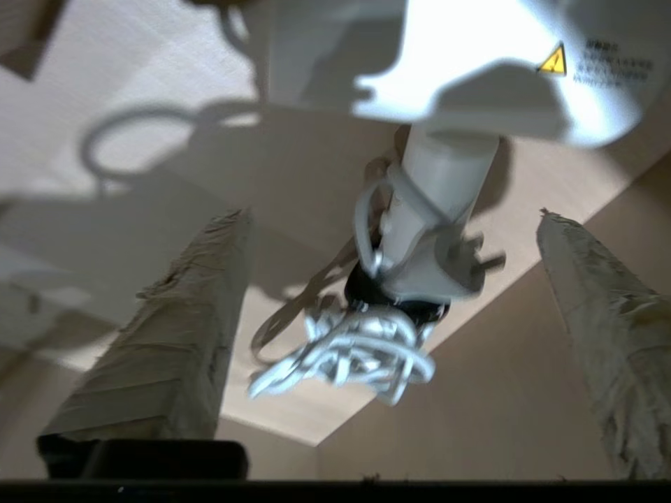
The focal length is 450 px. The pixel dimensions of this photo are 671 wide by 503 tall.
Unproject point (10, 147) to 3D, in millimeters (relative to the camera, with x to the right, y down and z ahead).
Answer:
(-137, -44, 199)

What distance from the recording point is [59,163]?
20.2 centimetres

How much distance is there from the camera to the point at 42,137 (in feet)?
0.64

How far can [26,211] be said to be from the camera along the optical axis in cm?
21.3

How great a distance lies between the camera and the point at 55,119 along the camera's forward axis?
0.19 m

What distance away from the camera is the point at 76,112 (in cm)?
19.3

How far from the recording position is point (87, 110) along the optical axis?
192mm

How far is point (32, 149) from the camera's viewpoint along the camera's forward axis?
19.8cm

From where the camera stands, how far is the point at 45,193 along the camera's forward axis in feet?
0.69

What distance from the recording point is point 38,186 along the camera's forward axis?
0.21 m
